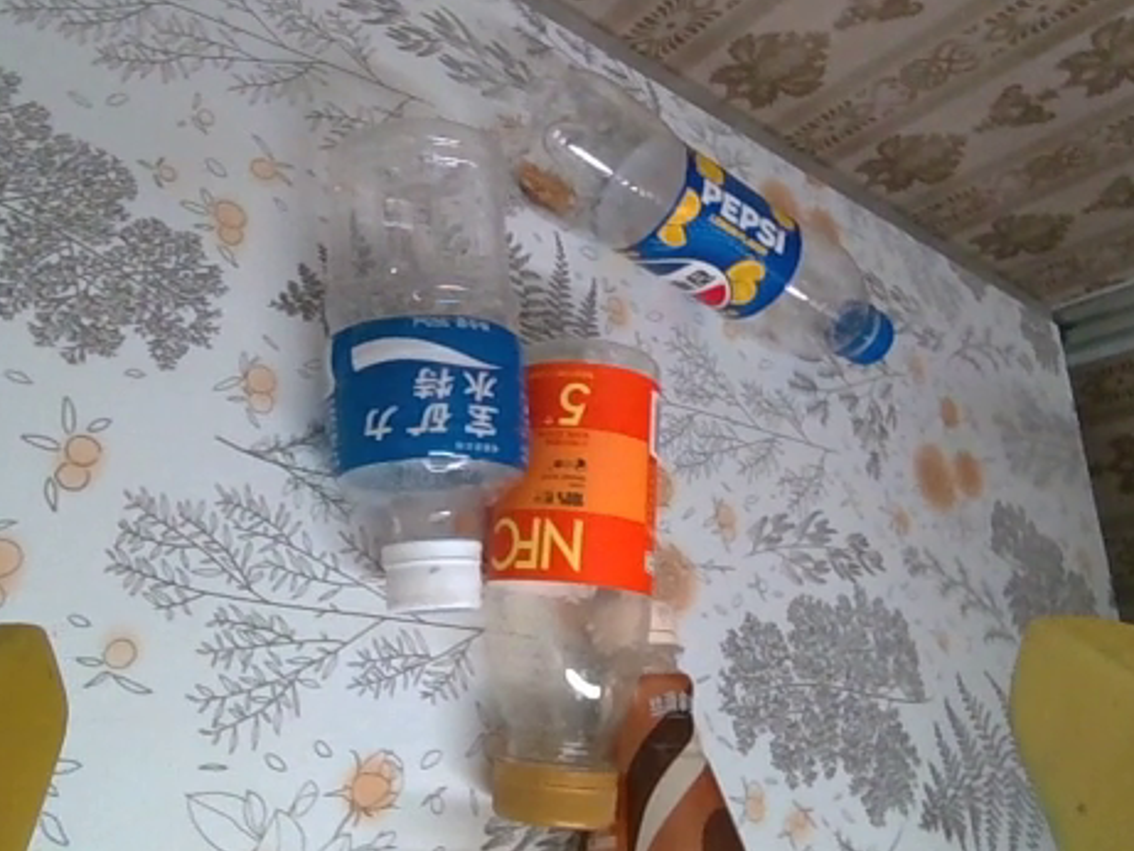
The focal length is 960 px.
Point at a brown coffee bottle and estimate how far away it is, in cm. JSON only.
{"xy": [675, 849], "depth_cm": 30.1}
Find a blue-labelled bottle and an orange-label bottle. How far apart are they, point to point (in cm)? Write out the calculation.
Blue-labelled bottle: at (424, 308), depth ≈ 30.3 cm
Orange-label bottle: at (576, 522), depth ≈ 31.4 cm
Gap across the image ≈ 8.5 cm
Depth gap = 31.4 - 30.3 = 1.1 cm
Distance = √(gap across the image² + depth gap²) = √(8.5² + 1.1²) = 8.6 cm
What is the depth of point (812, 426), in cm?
50.6
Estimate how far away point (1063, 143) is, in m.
0.607
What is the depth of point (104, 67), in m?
0.323
